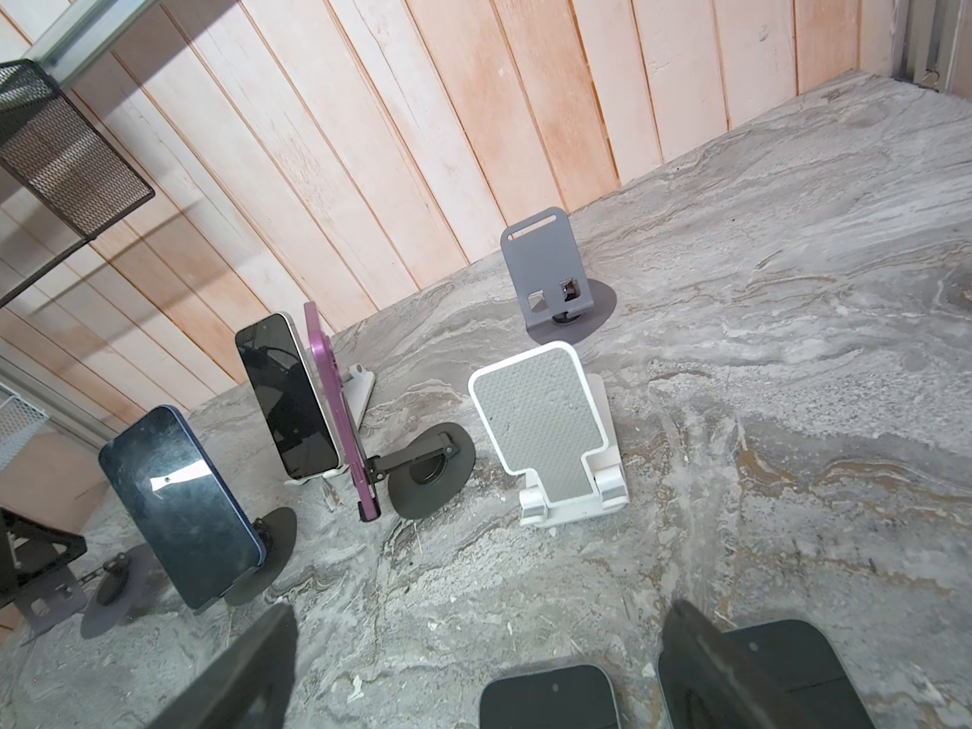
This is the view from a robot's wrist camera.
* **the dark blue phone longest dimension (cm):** 14.7
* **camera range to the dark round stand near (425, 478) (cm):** 35.4
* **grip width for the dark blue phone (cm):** 7.5
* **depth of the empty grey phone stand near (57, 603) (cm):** 36.2
